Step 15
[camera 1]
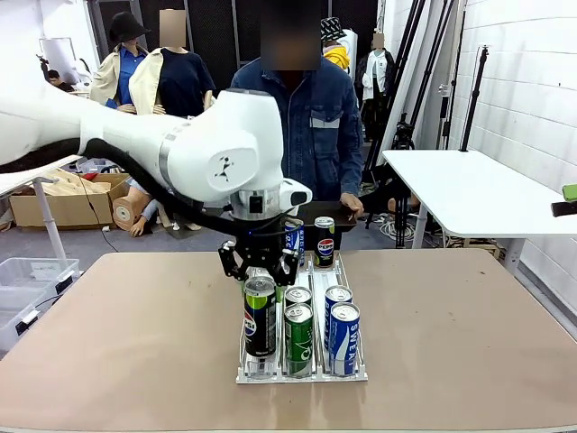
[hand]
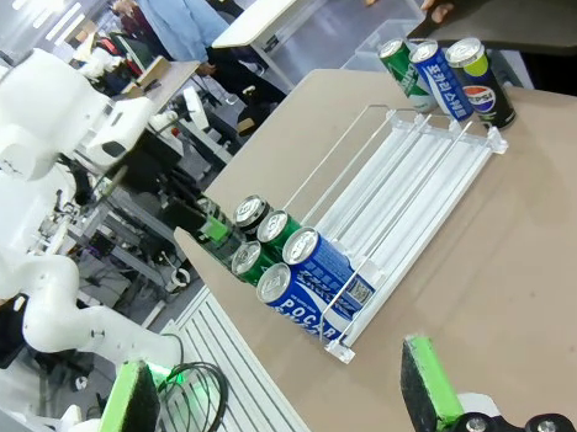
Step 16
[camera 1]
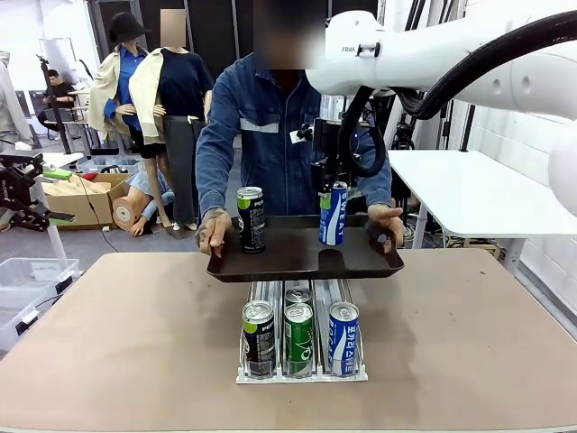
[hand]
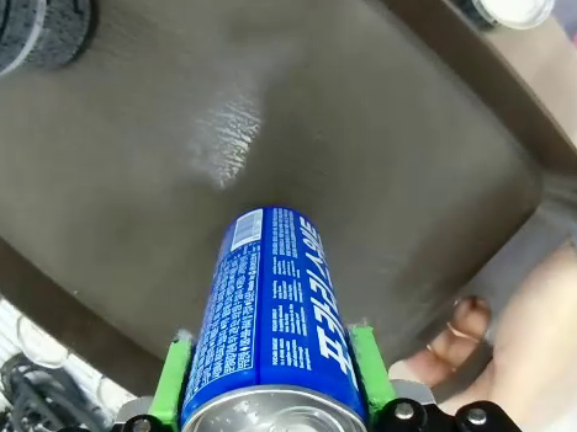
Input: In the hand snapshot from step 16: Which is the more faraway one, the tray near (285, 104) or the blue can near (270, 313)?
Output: tray
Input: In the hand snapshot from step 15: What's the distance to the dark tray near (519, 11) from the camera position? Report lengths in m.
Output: 0.65
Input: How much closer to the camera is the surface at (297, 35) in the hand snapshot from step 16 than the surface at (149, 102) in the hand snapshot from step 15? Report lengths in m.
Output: 0.26
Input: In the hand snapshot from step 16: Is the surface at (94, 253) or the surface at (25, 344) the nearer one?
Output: surface at (94, 253)
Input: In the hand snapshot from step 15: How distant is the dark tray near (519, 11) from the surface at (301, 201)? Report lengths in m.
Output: 0.53
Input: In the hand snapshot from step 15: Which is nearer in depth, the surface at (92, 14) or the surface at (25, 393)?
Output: surface at (25, 393)
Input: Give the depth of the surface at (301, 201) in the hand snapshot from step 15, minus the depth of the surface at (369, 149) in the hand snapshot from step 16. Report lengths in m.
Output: 0.60
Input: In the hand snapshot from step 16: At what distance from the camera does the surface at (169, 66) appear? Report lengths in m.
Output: 0.23
